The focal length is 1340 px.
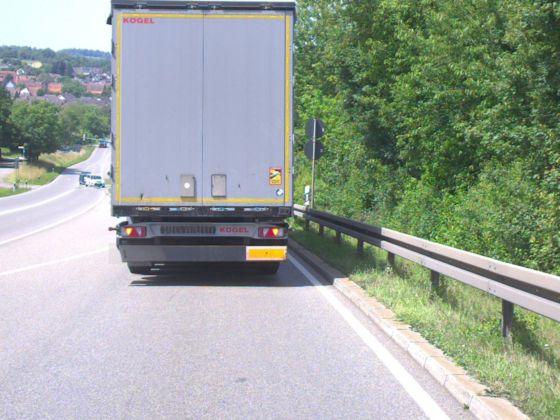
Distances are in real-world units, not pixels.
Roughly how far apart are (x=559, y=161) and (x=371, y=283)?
12.4 ft

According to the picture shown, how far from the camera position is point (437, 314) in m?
13.5

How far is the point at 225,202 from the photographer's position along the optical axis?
1847 cm

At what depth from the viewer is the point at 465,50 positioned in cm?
2650

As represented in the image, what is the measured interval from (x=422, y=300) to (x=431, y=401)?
5693 mm

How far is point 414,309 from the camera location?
46.1 feet

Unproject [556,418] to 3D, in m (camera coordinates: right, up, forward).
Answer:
(1.62, -1.21, 7.85)

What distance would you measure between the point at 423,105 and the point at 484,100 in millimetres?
1332

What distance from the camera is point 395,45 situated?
107 ft

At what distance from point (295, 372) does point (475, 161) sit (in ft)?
62.1

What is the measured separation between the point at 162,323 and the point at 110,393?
444 cm

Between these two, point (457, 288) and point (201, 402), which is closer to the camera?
point (201, 402)

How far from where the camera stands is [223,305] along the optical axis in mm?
16057

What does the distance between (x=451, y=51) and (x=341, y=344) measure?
15.2m

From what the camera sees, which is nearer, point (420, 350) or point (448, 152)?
point (420, 350)

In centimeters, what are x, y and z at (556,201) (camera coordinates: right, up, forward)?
(391, 12, 1897)

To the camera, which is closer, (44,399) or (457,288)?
(44,399)

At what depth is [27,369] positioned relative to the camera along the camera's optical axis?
10.6 metres

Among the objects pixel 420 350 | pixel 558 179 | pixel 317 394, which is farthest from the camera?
pixel 558 179

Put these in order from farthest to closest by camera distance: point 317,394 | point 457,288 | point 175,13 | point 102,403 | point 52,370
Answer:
point 175,13, point 457,288, point 52,370, point 317,394, point 102,403

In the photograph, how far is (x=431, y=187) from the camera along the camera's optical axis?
3201 centimetres

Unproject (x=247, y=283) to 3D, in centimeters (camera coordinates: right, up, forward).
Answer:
(-47, -105, 1924)

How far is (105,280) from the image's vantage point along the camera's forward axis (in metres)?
19.5
